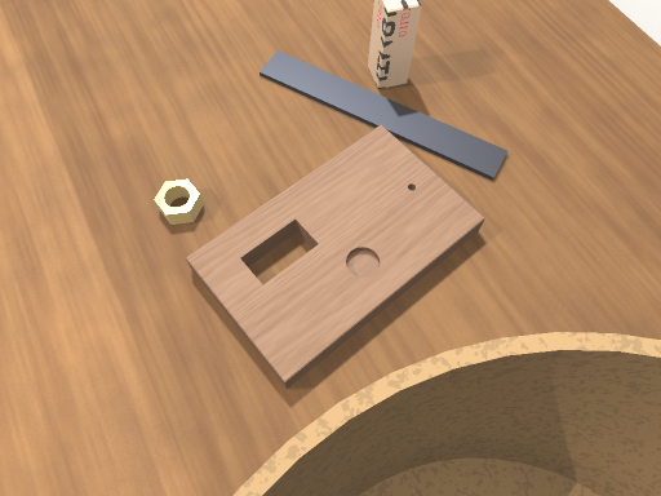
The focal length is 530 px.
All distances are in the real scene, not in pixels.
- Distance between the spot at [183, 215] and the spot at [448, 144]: 5.6 in
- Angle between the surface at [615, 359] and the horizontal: 87°
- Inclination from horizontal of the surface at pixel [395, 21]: 90°
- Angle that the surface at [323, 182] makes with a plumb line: 90°
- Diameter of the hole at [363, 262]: 0.6 in
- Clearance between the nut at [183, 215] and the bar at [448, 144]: 3.3 in
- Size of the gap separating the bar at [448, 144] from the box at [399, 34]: 0.2 in
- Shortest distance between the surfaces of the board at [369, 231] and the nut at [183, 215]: 0.8 in
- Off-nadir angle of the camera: 27°
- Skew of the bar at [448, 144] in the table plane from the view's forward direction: 62°
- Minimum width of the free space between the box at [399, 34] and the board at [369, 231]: 1.4 in
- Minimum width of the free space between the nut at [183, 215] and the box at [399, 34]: 4.7 in
